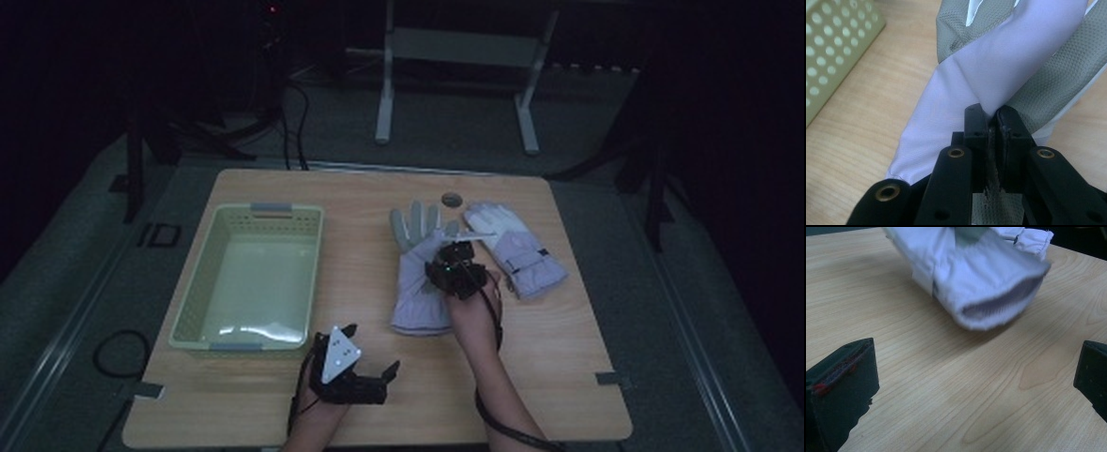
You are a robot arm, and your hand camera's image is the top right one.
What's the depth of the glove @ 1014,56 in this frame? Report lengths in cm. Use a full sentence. Relative to the camera, the glove @ 1014,56 sits at a depth of 8.1 cm.
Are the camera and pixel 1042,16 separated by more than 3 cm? Yes.
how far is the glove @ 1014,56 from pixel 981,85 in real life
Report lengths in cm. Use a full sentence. Pixel 981,85 and the glove @ 1014,56 sit about 2.1 cm from each other.
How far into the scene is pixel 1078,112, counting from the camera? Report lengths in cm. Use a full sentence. In camera coordinates, pixel 1078,112 has a depth of 18.3 cm.
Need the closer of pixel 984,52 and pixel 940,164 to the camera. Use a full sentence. Of pixel 984,52 and pixel 940,164, nearest the camera position is pixel 940,164.
